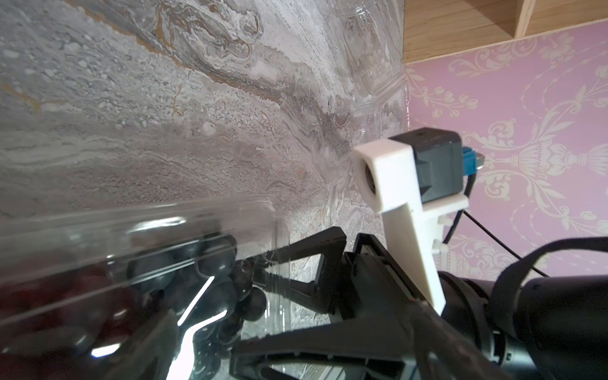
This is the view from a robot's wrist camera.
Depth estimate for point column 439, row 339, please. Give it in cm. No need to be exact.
approx. 8 cm
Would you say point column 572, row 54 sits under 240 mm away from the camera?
no
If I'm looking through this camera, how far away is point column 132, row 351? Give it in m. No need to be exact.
approx. 0.07 m
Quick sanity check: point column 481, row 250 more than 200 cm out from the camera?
no
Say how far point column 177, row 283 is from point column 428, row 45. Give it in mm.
approx. 651 mm
